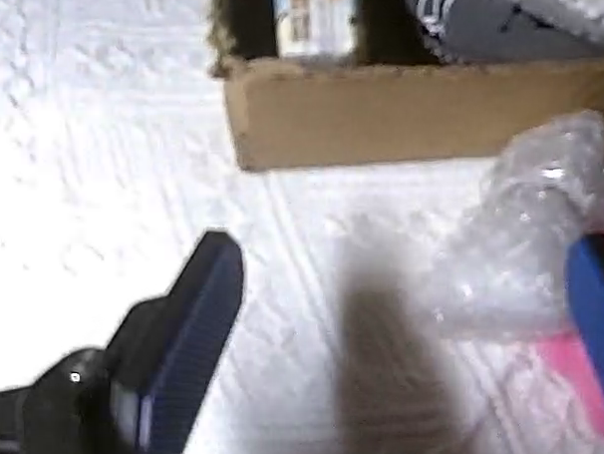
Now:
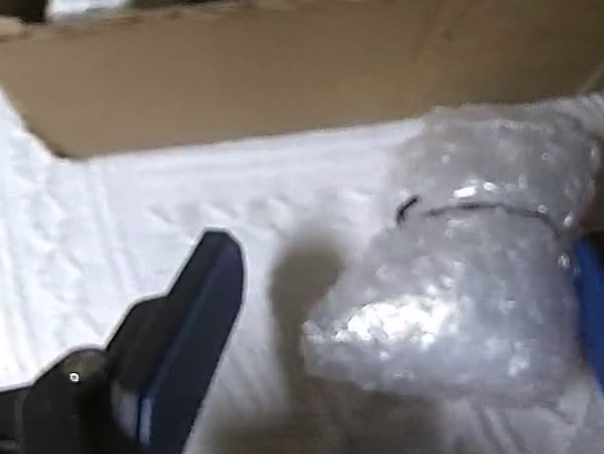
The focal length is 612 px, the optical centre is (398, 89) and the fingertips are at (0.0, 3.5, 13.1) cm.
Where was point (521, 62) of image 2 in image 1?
out of view
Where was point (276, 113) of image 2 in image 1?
[440, 144]
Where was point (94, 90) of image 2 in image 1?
[331, 120]
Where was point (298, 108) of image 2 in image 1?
[458, 142]
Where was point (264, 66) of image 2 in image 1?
[464, 111]
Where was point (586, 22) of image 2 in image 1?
out of view
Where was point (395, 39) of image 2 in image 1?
[560, 98]
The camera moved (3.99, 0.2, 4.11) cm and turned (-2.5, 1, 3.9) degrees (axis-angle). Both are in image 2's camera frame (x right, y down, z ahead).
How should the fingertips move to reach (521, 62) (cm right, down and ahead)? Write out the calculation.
In image 1: out of view, so can't triangulate
Depth ≈ 13.9 cm
Right of the camera = (x - centre x) × depth / focal length = (521 - 398) × 13.9 / 612 = 2.8 cm
Down from the camera = (y - centre y) × depth / focal length = (62 - 89) × 13.9 / 612 = -0.6 cm
Offset = (right, down, depth) - fingertips = (2.8, -0.6, 13.9) - (0.0, 3.5, 13.1) = (2.8, -4.1, 0.8) cm
Between the fingers? no
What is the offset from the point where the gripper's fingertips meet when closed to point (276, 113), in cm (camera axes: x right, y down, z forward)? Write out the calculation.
In image 1: (440, 144)
Lens distortion: small
With the camera's turn undone = (440, 144) rotated by (2.5, -1, -3.9) degrees = (432, 115)
Parallax in x = 432 - 276 = 156 px
Pixels from centre = 432 - 398 = 34 px
Depth = (focal length × move right - pixels from centre × move ahead) / parallax = (612 × 3.99 - 34 × 4.11) / 156 = (2441.88 - 139.74) / 156 = 2302.14 / 156 = 14.8 cm
Right of the camera = (x - centre x) × depth / focal length = (276 - 398) × 14.8 / 612 = -3.0 cm
Down from the camera = (y - centre y) × depth / focal length = (113 - 89) × 14.8 / 612 = 0.6 cm
Offset = (right, down, depth) - fingertips = (-3.0, 0.6, 14.8) - (0.0, 3.5, 13.1) = (-3.0, -2.9, 1.7) cm
Between the fingers? no
